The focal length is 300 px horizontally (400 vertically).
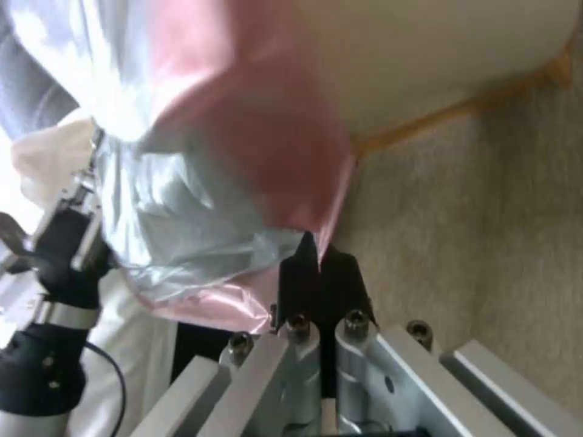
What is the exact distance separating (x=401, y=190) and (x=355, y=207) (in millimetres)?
130

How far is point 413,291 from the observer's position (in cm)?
47.5

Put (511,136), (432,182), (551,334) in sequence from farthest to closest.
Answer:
(432,182) → (511,136) → (551,334)

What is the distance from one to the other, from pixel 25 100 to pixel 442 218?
30.14 inches

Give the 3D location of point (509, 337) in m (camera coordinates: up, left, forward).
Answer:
(-0.106, -0.261, 0.347)

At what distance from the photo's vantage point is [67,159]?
1.203 ft

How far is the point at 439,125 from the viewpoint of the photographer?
1.630ft

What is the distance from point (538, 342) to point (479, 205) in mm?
146

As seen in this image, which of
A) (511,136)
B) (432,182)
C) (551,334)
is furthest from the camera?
(432,182)

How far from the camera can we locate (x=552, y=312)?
1.037ft

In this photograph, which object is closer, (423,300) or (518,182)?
(518,182)

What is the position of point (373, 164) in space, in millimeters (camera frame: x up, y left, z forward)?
(88, -175, 630)

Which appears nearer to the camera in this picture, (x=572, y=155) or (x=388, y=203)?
(x=572, y=155)

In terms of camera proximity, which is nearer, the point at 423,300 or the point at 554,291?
the point at 554,291

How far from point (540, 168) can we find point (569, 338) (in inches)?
5.89

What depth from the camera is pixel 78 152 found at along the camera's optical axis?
14.82 inches

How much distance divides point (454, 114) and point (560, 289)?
247mm

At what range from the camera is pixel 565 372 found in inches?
11.82

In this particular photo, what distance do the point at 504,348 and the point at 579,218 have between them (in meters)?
0.13

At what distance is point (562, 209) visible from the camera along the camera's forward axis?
32.7 cm

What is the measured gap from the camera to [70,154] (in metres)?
0.37

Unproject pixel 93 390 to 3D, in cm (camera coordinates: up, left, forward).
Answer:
(-19.5, 30.1, 44.3)

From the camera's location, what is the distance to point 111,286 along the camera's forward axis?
45.3 cm
